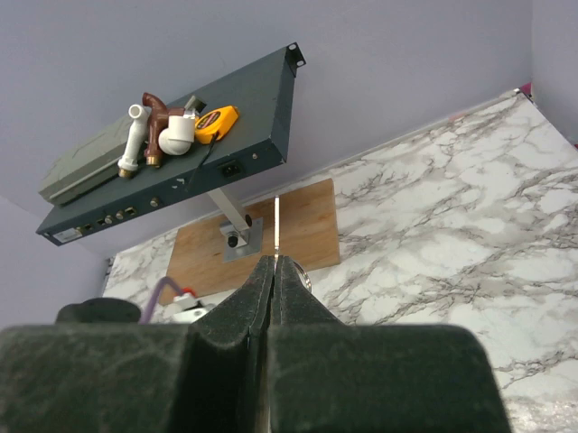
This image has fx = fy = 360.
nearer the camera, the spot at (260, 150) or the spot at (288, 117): the spot at (260, 150)
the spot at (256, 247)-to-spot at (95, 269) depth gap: 26.5 centimetres
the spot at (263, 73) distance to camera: 58.1 centimetres
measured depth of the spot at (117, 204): 51.6 centimetres
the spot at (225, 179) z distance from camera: 47.2 centimetres
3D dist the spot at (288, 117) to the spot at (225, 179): 13.0 centimetres
